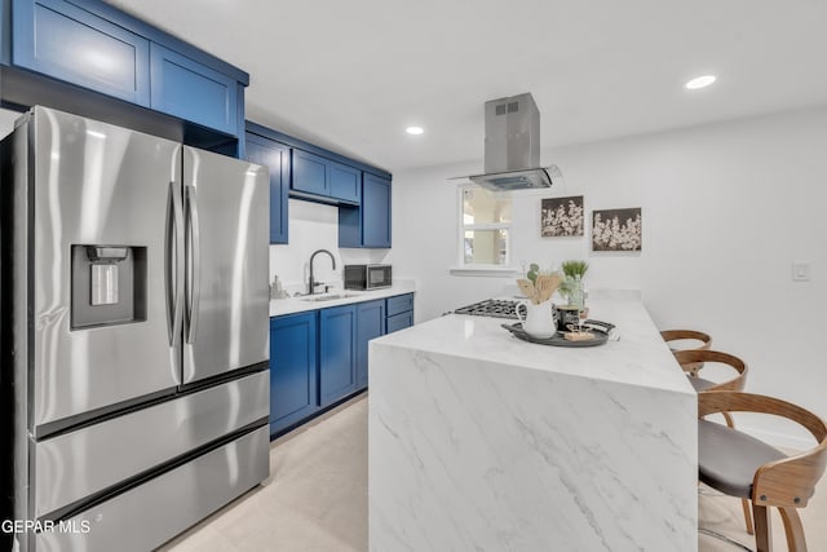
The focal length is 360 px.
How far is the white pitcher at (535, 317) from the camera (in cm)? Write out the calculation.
Opposite edges: (518, 319), (554, 319)
Real span: about 14.9 cm
Apparent span = 554 - 518 = 36 px
Depth = focal length * real span / apparent span = 360 * 14.9 / 36 = 149.0 cm
